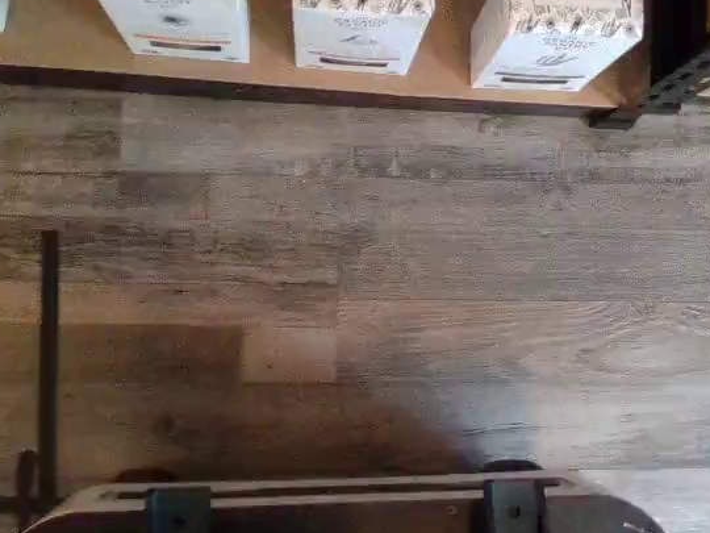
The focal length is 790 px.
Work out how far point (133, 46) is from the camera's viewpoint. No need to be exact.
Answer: 812 millimetres
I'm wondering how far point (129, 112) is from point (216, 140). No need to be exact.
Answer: 100 millimetres
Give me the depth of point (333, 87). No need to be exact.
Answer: 860 millimetres
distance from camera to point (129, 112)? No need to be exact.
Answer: 909 millimetres
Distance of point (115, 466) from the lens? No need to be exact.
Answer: 883 millimetres
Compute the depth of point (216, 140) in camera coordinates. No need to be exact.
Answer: 914 millimetres
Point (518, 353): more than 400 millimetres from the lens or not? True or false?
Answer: true
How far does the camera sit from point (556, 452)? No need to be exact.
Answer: 916 millimetres
